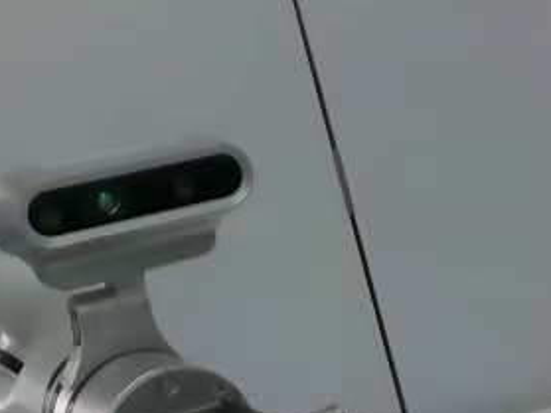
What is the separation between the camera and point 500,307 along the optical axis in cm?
81.0

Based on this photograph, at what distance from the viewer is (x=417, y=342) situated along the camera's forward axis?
81.2 cm

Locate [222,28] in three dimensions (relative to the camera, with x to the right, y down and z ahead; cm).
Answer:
(-3.5, -11.7, 78.9)

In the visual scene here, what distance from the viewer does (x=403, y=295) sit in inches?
31.85

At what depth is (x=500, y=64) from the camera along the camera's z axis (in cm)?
79.3

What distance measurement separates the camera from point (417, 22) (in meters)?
0.790

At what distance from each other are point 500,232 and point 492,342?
0.076 meters

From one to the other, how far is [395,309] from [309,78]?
0.167m

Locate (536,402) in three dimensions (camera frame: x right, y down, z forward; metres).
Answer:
(0.178, 0.134, 0.817)

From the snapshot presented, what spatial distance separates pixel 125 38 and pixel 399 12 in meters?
0.182

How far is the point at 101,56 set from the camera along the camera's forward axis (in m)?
0.790

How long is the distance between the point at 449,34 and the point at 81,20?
0.795 feet

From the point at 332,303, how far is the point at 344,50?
170 mm

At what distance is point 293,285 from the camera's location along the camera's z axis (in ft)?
2.649

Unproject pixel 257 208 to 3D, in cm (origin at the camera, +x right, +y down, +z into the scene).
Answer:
(-1.2, 0.1, 80.3)

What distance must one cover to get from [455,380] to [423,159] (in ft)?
0.502

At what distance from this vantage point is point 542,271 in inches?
31.82

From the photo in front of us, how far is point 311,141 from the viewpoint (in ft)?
2.618
